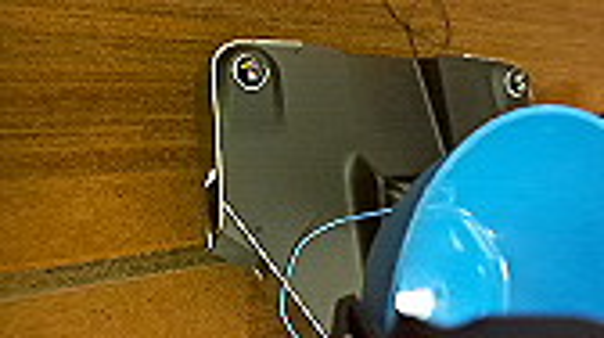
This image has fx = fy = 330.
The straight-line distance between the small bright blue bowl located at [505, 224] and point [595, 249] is 3.8 cm.
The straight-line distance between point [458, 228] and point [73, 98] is 76.8 cm.
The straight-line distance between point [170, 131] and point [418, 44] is 70.7 cm.
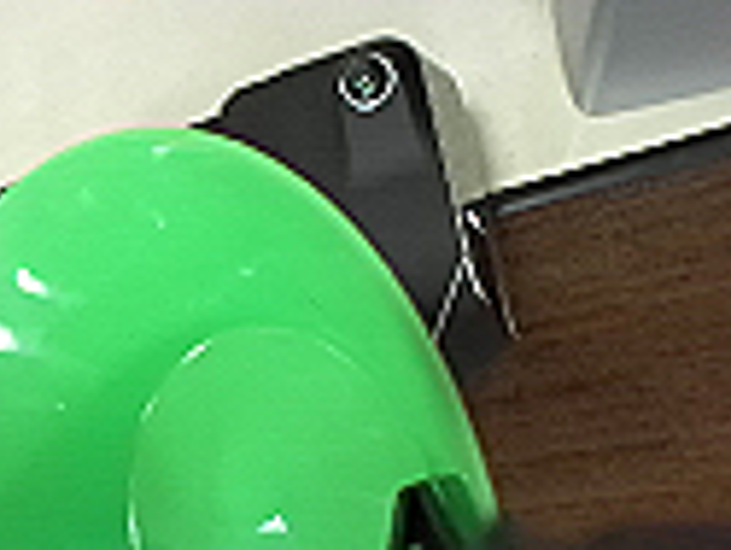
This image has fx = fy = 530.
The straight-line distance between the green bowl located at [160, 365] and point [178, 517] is 5.4 cm.
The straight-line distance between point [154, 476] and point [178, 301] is 6.5 cm.
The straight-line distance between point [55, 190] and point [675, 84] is 71.4 cm.
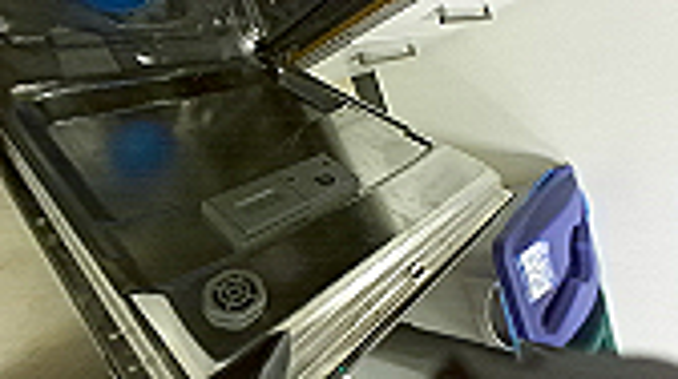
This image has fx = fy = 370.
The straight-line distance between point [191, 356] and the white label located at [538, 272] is 66.1 cm.
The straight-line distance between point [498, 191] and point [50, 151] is 64.5 cm.
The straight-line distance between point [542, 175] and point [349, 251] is 72.2 cm.
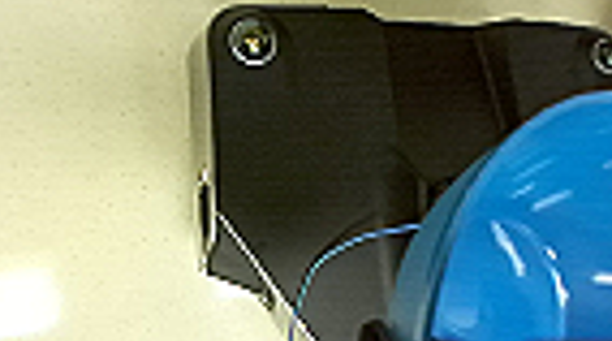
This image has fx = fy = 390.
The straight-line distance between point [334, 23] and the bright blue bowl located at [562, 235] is 38.1 cm.
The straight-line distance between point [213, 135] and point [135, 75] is 37.5 cm.
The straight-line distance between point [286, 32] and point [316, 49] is 4.1 cm.
